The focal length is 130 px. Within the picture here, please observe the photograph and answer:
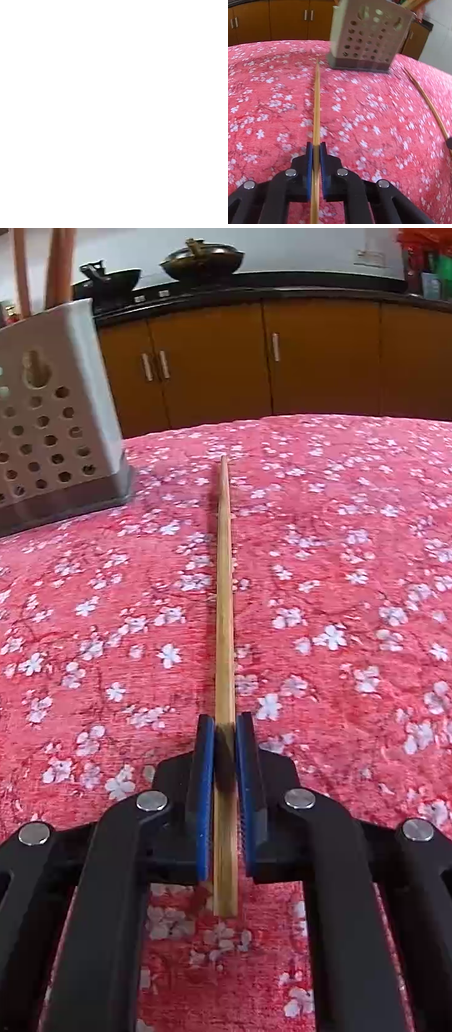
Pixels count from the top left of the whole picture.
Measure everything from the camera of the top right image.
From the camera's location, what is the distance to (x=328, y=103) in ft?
0.56

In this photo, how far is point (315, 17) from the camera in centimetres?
104.6

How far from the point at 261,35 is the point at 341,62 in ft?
4.28

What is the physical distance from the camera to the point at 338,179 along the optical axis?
0.250ft

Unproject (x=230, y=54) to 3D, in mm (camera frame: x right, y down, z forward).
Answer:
(-239, -134, 208)

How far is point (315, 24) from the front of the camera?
110.7 cm

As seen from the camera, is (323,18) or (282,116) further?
(323,18)

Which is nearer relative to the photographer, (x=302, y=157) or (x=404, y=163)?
(x=302, y=157)

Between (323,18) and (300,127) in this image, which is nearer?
(300,127)

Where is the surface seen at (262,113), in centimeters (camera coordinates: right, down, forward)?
(-9.0, 0.1, 13.7)

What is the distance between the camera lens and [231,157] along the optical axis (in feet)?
0.31

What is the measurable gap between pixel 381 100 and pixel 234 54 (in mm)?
313

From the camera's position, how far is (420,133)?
176mm

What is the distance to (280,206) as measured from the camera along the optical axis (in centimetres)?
4.8

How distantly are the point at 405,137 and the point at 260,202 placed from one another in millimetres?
172

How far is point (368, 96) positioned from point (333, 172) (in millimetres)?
139

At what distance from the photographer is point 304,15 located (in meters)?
0.99
